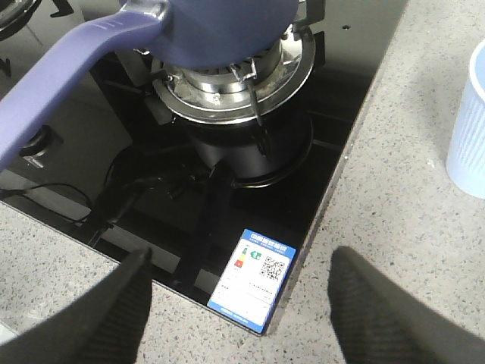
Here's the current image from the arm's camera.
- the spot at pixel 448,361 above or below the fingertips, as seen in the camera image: below
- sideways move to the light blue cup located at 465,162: right by 15.9 cm
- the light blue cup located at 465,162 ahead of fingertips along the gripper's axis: 15.2 cm
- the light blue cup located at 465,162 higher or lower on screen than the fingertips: higher
